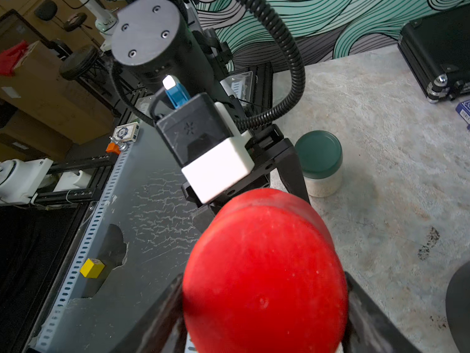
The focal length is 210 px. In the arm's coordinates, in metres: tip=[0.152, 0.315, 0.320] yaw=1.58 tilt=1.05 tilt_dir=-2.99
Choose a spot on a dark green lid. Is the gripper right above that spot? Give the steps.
Dark green lid: pixel (317, 145)
Spot straight below the gripper: (261, 283)
Gap right in the image ≈ 0.050 m
Gap up in the image ≈ 0.213 m
Image right, in the arm's axes = (cos(yaw), sin(yaw)) = (cos(1.58), sin(1.58)) = (-0.009, 1.000)
Image up, in the arm's axes = (-sin(yaw), cos(yaw)) = (-1.000, -0.009)
Move = gap right × image right + gap up × image up = 0.050 × (-0.009, 1.000) + 0.213 × (-1.000, -0.009) = (-0.213, 0.048) m
Target = tip + move = (0.152, 0.315) + (-0.213, 0.048) = (-0.061, 0.363) m
Distance to move = √((-0.213)² + 0.048²) = 0.218 m
Lined up (within 0.02 m)? 0.218 ≥ 0.02, so no
